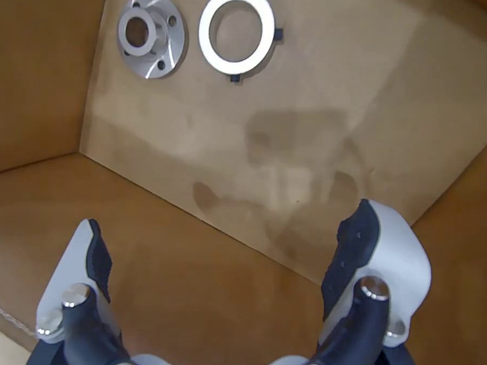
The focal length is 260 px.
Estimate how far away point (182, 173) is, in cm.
22.6
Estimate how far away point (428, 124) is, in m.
0.161
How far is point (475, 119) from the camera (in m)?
0.152
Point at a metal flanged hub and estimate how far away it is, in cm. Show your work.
Position in the image: (150, 32)
Endpoints: (117, 39), (184, 30)
Apparent size = √((184 − 117)² + (39 − 30)²) = 68 px
True size ≈ 4.7 cm
Depth = focal length × true size ÷ apparent size = 260 × 4.7 ÷ 68 = 18.0 cm
